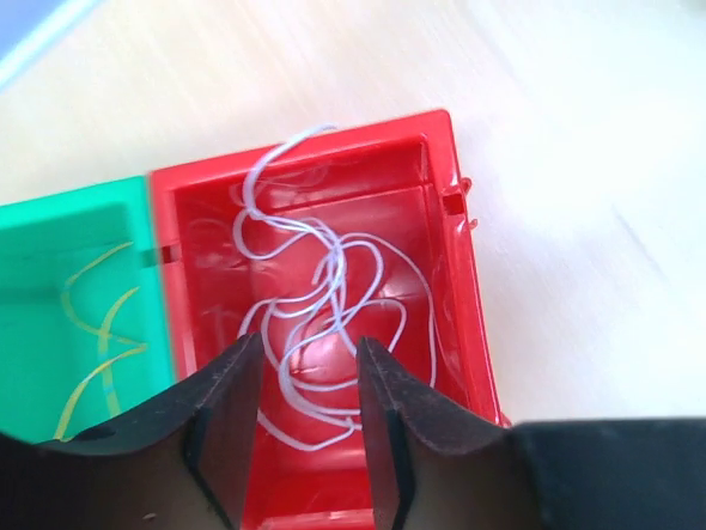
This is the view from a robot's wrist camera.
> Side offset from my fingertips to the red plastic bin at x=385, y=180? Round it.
right: 4 centimeters
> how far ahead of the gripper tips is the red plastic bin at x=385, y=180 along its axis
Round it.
about 10 centimeters
